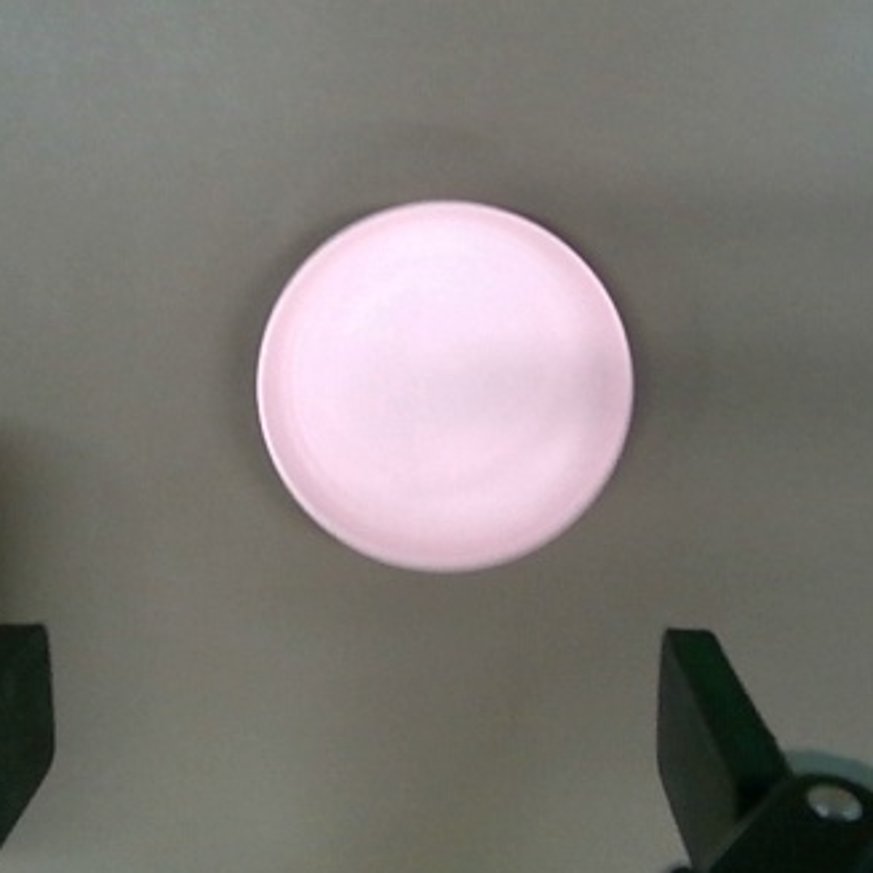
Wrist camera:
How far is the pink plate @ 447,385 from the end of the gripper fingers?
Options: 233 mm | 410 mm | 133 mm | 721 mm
410 mm
